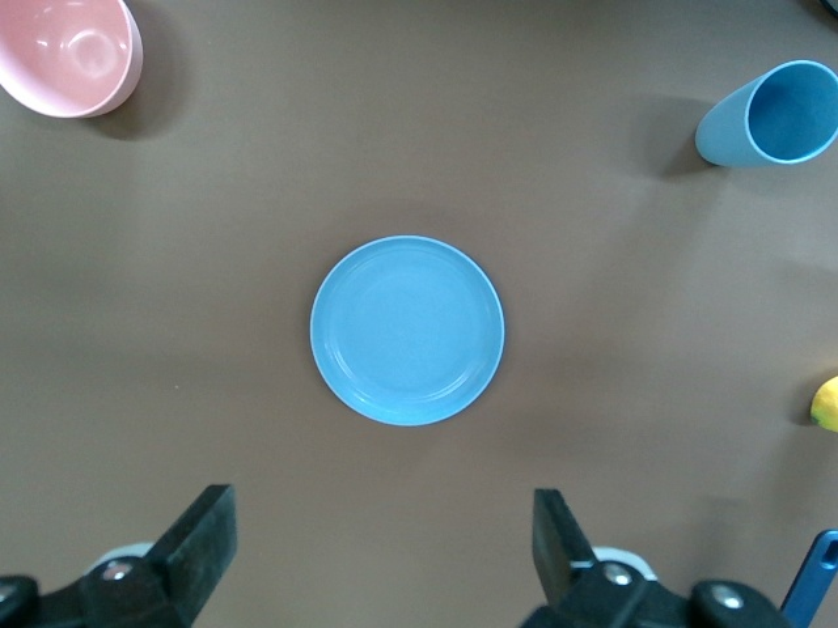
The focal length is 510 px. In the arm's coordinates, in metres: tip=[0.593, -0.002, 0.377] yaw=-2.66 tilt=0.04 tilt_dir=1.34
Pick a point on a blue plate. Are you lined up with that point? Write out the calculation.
Blue plate: at (406, 314)
Going straight down, the gripper lands at: (418, 320)
Error right in the picture ≈ -0.012 m
Error up in the picture ≈ 0.006 m
Picture right, in the arm's axes = (cos(yaw), sin(yaw)) = (cos(-2.66), sin(-2.66)) = (-0.886, -0.463)
Picture up, in the arm's axes = (-sin(yaw), cos(yaw)) = (0.463, -0.886)
Move = error right × picture right + error up × picture up = -0.012 × (-0.886, -0.463) + 0.006 × (0.463, -0.886) = (0.013, 0.000) m
Goal = tip + move = (0.593, -0.002) + (0.013, 0.000) = (0.606, -0.002) m
Length of the move = √(0.013² + 0.000²) = 0.013 m
Lined up (within 0.02 m)? 0.013 < 0.02, so yes
